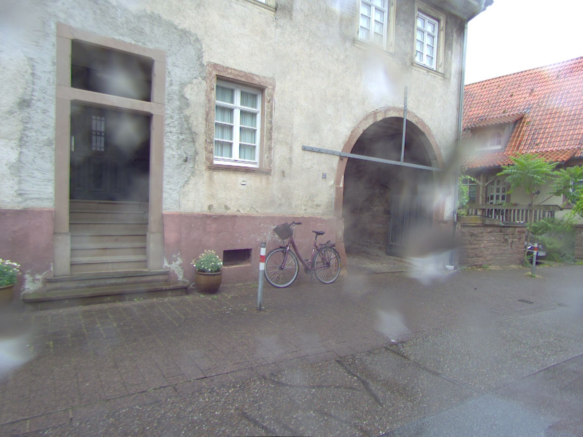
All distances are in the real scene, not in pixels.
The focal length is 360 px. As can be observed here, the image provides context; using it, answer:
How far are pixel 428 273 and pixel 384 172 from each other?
3.84 metres

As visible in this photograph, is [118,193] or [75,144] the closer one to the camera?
[75,144]

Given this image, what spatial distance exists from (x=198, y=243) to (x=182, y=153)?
1459 millimetres

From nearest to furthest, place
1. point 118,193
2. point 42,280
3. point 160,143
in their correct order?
1. point 42,280
2. point 160,143
3. point 118,193

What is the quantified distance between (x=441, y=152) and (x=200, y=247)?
736 cm

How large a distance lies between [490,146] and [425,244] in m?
12.5

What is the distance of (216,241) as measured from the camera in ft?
20.2

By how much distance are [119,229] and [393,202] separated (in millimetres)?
8031

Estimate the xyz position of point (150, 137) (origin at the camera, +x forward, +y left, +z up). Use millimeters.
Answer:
(5560, 2222, 1227)

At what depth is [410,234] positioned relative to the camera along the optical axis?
10.8m

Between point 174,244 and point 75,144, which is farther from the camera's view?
point 75,144

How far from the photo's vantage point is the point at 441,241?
33.6 feet

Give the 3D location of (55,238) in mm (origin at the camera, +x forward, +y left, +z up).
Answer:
(4831, 3280, -269)

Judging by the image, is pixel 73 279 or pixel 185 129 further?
pixel 185 129

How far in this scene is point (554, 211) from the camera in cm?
1715

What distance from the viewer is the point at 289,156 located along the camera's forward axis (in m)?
7.11

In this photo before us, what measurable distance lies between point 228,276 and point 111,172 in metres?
3.09

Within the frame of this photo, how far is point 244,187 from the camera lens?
6.56m

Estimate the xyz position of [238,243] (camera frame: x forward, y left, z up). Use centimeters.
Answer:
(641, 96, -43)

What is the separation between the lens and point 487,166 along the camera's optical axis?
19075 millimetres

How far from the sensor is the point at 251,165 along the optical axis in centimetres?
658

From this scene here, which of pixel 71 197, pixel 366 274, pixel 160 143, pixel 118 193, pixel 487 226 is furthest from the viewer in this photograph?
pixel 487 226

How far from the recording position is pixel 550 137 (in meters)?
17.8
